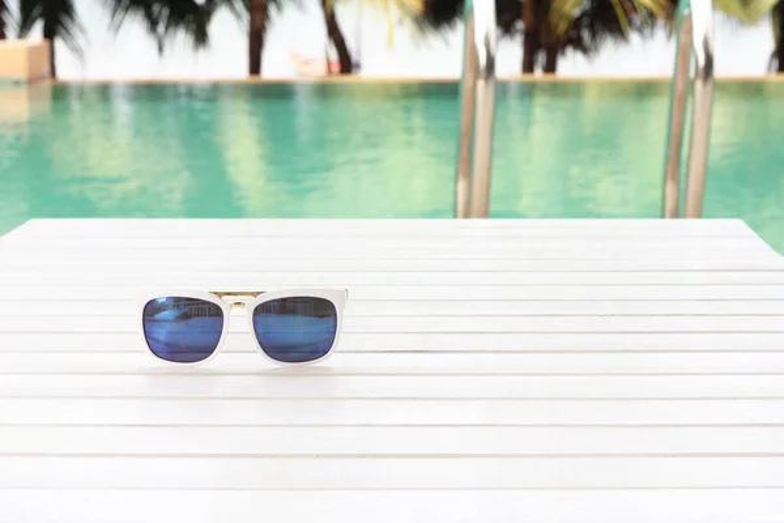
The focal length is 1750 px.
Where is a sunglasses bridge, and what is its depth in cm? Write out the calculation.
Position in the image: (237, 297)
Edge pixels: (211, 293), (263, 293)
Apparent size = 263 − 211 = 52 px
Real size ≈ 4.1 cm
Depth = focal length × real size ÷ apparent size = 1750 × 4.1 ÷ 52 = 138.0 cm
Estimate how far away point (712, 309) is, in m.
1.397
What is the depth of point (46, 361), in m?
1.238
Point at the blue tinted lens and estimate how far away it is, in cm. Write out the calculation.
Position in the image: (295, 328)
Edge pixels: (254, 328), (336, 327)
Apparent size = √((336 − 254)² + (328 − 327)²) = 82 px
Real size ≈ 5.7 cm
Depth = focal length × real size ÷ apparent size = 1750 × 5.7 ÷ 82 = 121.6 cm
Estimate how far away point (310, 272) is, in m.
1.540
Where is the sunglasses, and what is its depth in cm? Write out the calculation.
Position in the image: (264, 315)
Edge pixels: (139, 323), (340, 323)
Apparent size = 340 − 139 = 201 px
Real size ≈ 13.8 cm
Depth = focal length × real size ÷ apparent size = 1750 × 13.8 ÷ 201 = 120.1 cm
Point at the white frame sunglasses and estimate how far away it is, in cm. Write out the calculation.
Position in the image: (248, 305)
Edge pixels: (139, 315), (343, 310)
Apparent size = √((343 − 139)² + (315 − 310)²) = 204 px
Real size ≈ 14.0 cm
Depth = focal length × real size ÷ apparent size = 1750 × 14.0 ÷ 204 = 120.1 cm
